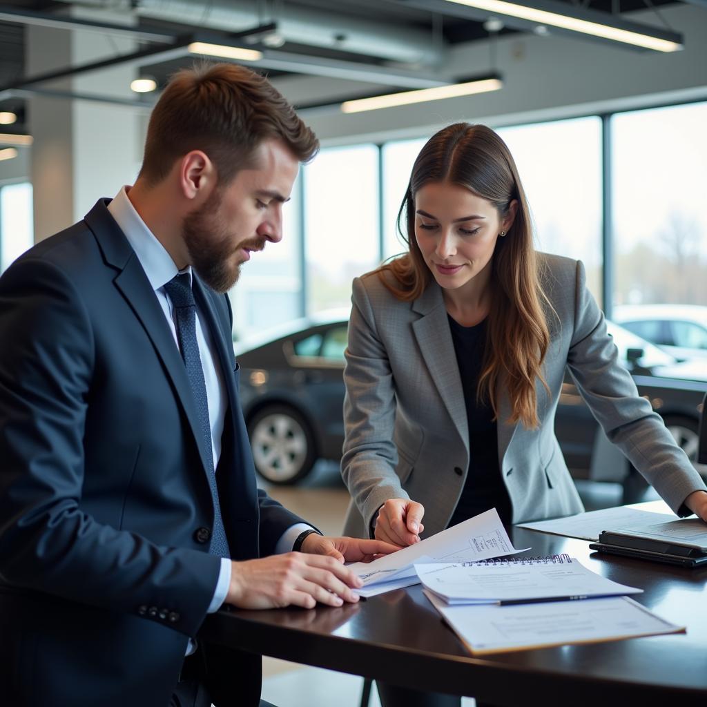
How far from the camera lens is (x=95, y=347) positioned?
1451 mm

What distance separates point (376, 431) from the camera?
7.45ft

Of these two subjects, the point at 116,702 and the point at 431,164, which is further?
the point at 431,164

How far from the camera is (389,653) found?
132 centimetres

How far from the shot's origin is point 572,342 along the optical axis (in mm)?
2369

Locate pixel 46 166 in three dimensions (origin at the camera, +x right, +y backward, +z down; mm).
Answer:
(-2974, -9758, -1810)

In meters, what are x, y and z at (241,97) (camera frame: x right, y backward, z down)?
(-0.18, -1.60, -0.41)

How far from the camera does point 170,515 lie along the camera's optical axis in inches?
60.6

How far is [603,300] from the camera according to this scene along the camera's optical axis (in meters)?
9.77

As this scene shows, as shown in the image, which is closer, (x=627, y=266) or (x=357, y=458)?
(x=357, y=458)

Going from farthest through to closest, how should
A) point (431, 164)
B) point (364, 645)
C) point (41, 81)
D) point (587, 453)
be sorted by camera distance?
1. point (41, 81)
2. point (587, 453)
3. point (431, 164)
4. point (364, 645)

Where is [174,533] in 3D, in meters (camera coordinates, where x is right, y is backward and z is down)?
(-0.27, -1.54, 0.27)

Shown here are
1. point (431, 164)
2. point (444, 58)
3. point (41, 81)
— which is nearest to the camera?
point (431, 164)

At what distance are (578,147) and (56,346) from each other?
8.96m

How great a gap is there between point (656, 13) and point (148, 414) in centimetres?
800

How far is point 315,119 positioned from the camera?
11875 millimetres

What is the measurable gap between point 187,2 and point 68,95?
4.34 ft

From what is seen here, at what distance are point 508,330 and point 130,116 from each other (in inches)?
329

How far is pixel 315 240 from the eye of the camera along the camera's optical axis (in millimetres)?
12398

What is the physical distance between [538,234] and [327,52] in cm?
928

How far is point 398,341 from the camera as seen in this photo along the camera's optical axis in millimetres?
2338

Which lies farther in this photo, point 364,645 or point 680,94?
point 680,94

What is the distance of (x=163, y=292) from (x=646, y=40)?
5596 mm
